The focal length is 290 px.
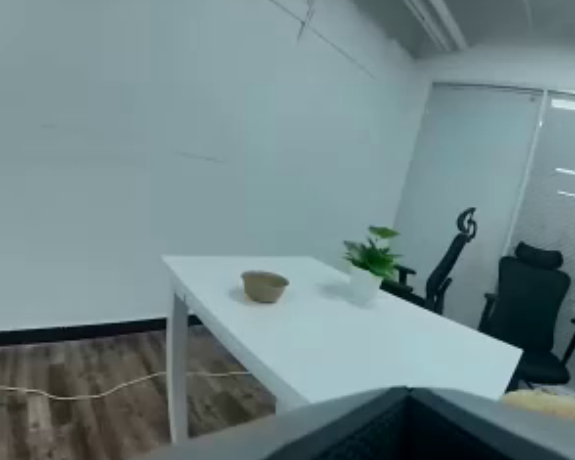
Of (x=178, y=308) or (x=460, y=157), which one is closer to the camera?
(x=178, y=308)

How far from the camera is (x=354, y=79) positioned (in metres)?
2.21

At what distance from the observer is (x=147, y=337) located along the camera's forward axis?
1746 mm

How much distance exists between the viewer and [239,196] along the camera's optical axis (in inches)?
77.27

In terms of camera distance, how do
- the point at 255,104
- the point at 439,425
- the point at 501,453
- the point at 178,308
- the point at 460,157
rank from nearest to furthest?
1. the point at 501,453
2. the point at 439,425
3. the point at 178,308
4. the point at 255,104
5. the point at 460,157

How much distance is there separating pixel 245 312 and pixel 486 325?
1.43 metres

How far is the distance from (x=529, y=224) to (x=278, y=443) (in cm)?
236.0

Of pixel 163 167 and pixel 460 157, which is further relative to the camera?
pixel 460 157

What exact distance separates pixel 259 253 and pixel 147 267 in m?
0.72

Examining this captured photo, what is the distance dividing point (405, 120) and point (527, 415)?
2.96 m

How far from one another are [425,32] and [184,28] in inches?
92.52

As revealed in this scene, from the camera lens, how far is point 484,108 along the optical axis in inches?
79.24

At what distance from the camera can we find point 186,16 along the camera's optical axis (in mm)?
1483

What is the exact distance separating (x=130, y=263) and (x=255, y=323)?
1.35m

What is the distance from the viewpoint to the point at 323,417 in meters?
0.08

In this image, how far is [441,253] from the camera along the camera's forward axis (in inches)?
88.46

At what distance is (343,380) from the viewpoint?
0.44 m

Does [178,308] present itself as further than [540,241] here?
No

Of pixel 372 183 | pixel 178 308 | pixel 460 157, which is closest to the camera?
pixel 178 308

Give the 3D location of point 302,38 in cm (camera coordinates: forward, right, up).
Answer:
(187.9, 2.1, 129.5)

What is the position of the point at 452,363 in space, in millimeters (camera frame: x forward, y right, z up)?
(511, 325, -284)

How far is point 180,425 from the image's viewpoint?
3.053ft

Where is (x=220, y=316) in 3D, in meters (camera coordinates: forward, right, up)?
(0.600, -0.137, -0.166)
